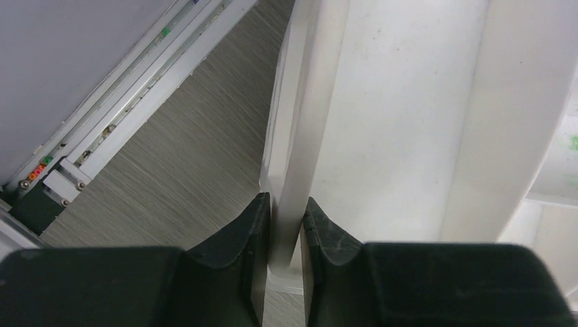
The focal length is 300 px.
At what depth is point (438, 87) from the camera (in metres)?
0.251

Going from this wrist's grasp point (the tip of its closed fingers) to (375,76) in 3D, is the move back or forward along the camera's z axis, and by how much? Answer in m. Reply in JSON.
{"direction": "forward", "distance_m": 0.089}

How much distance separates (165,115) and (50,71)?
0.364 feet

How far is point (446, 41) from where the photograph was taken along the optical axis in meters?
0.244

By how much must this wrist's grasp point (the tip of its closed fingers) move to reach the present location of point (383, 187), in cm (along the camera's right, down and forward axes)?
(8.6, 0.1, 10.9)

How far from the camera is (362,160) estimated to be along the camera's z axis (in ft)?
0.823

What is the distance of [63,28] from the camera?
10.21 inches

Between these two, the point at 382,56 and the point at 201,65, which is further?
the point at 201,65

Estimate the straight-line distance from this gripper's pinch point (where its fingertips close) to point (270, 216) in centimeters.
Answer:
2.6

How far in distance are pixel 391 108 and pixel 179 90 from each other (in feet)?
0.768

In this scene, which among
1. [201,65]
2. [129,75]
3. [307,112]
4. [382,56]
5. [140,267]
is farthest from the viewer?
[129,75]

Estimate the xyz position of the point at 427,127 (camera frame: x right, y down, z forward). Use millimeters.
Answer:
(121, -33, 256)

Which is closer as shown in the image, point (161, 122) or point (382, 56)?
point (382, 56)

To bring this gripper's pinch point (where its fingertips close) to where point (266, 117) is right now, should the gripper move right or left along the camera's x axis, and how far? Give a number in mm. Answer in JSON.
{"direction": "left", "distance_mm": 24}

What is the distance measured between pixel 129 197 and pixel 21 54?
6.63 inches

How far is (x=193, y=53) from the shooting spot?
1.134 ft

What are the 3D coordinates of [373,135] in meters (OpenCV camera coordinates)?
(0.071, -0.025, 0.248)

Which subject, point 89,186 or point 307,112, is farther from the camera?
point 89,186

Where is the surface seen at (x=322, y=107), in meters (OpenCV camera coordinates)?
(0.012, -0.021, 0.108)

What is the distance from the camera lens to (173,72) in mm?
346

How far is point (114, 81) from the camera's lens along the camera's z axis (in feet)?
1.190

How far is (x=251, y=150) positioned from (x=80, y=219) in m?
0.214

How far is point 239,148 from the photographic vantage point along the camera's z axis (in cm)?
35.2

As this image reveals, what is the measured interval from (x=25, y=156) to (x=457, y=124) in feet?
1.567

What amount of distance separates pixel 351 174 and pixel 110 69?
1.056 feet

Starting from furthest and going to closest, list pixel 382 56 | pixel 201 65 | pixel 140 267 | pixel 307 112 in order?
pixel 201 65 > pixel 382 56 > pixel 307 112 > pixel 140 267

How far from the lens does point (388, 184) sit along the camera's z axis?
0.259m
